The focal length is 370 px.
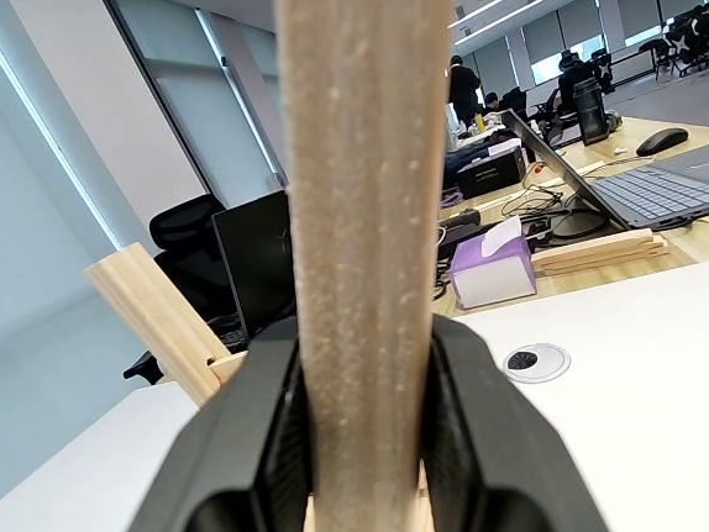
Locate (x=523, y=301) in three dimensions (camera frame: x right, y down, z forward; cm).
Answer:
(20.4, 4.3, 44.2)

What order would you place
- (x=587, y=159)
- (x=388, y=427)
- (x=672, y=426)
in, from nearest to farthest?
(x=388, y=427) < (x=672, y=426) < (x=587, y=159)

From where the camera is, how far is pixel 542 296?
45.3 cm

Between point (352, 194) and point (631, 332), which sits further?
point (631, 332)

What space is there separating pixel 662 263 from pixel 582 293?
0.325 ft

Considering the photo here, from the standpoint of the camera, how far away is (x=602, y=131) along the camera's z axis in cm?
122.1

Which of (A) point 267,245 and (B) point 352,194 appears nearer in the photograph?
(B) point 352,194

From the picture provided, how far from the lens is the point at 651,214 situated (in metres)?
0.515

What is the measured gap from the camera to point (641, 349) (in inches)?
11.61

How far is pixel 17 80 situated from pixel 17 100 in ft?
0.250

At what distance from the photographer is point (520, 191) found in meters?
1.007

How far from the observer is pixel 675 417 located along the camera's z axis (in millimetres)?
229

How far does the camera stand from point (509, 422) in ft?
0.191

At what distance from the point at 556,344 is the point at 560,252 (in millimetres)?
186

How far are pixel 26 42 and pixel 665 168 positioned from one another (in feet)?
6.925

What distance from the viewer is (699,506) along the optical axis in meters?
0.177

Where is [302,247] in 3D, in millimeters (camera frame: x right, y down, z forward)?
(-9, -3, 67)

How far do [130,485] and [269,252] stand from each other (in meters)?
0.445

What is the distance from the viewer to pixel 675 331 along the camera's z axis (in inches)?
11.74

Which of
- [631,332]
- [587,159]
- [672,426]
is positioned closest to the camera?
[672,426]

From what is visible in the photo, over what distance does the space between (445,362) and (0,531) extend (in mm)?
673

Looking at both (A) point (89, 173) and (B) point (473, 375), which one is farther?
(A) point (89, 173)

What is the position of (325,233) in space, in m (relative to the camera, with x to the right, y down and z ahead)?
(-0.005, -0.005, 0.065)
